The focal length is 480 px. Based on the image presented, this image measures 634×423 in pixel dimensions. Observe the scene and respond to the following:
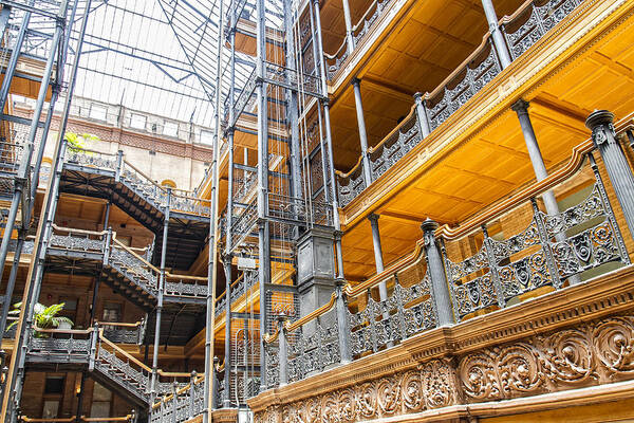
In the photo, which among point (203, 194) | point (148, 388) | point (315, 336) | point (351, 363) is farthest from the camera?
point (203, 194)

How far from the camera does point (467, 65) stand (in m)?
11.2

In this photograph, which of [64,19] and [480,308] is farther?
[64,19]

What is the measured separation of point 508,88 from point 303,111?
257 inches

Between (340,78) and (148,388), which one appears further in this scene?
(148,388)

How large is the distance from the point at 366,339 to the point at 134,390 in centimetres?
1446

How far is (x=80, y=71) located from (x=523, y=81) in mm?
34659

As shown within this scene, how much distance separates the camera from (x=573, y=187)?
37.6ft

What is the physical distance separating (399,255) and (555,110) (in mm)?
8557

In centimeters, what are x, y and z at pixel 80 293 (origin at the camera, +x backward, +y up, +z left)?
(-2925, -496, 1429)

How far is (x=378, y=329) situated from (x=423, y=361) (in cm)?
168

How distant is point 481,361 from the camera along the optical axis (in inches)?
204

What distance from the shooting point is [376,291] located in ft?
53.0

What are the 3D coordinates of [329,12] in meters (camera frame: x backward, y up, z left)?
(-19.17, 7.90, -0.48)

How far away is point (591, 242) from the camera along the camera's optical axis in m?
4.42

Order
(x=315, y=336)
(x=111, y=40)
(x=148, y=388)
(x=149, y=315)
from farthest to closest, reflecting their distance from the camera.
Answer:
(x=111, y=40), (x=149, y=315), (x=148, y=388), (x=315, y=336)

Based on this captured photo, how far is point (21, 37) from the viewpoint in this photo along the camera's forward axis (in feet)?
40.7

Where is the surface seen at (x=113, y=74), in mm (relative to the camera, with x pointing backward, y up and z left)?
(-36312, 10282, 15285)

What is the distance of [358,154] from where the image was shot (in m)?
20.8

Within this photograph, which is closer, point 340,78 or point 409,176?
point 409,176

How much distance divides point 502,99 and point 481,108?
64cm

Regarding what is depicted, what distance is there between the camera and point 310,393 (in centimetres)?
855

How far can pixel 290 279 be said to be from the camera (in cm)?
1588
